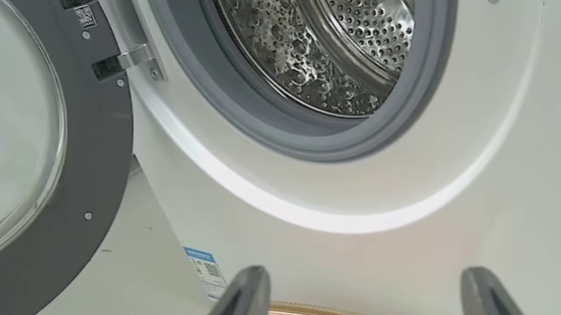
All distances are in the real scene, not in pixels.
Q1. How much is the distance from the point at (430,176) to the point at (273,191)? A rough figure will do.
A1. 193 mm

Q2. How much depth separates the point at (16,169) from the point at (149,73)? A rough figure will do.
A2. 98 mm

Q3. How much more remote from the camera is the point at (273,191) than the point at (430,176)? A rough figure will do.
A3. 129 mm

